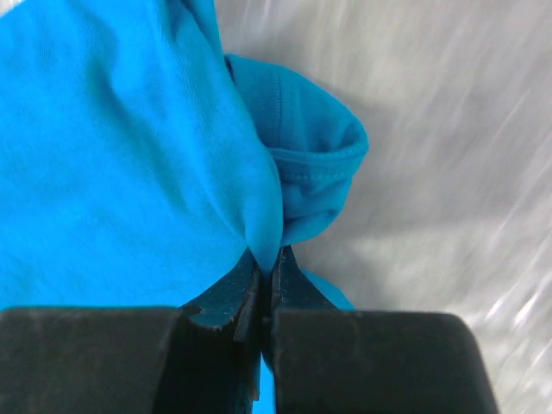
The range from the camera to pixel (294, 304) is eight centimetres.
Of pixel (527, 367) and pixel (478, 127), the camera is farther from pixel (527, 367).
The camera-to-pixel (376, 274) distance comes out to seventeen centimetres.
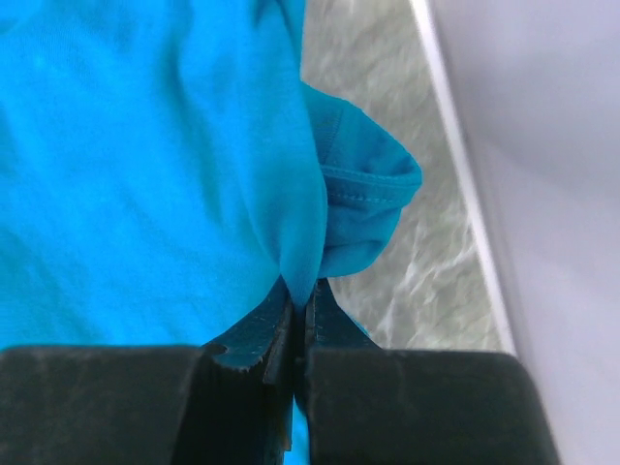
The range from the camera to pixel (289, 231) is thirteen centimetres.
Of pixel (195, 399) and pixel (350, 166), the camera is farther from pixel (350, 166).
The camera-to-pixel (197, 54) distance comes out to fourteen centimetres.
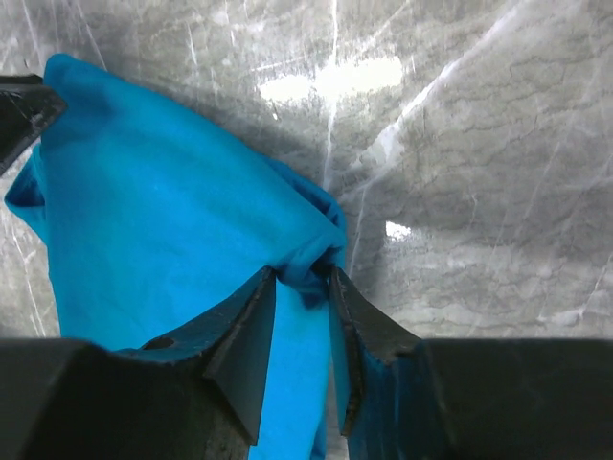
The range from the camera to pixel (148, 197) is nineteen centimetres.
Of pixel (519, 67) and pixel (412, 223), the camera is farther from pixel (412, 223).
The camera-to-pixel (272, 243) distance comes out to sixteen centimetres.
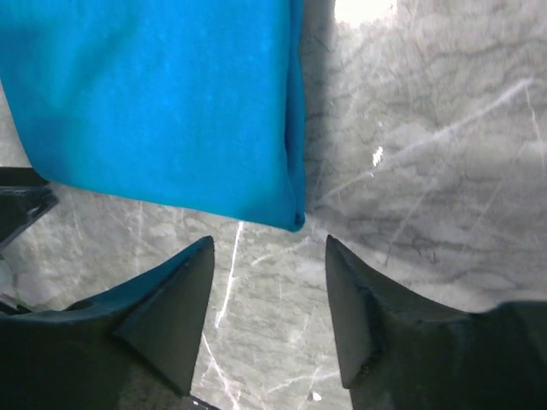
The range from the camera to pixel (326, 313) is eighteen centimetres.
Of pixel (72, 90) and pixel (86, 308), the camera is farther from pixel (72, 90).
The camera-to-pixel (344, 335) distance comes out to ten centimetres.
